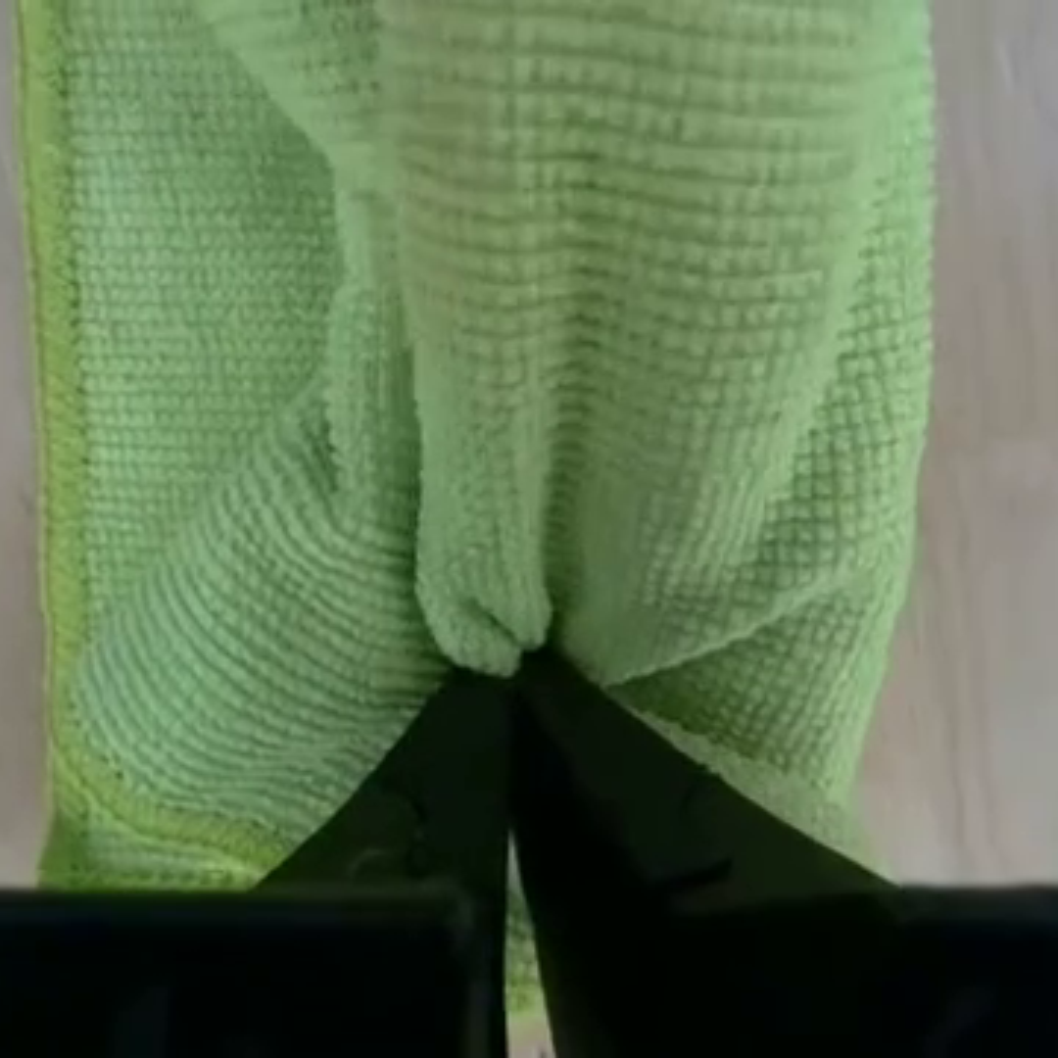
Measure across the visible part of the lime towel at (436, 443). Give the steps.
Physical size ≈ 10.1 cm
Opposite edges: (42, 443), (924, 443)
Size in pixels = 924 - 42 = 882 px
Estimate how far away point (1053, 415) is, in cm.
11.5
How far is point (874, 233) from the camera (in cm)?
10.5
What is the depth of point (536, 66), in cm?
9.3
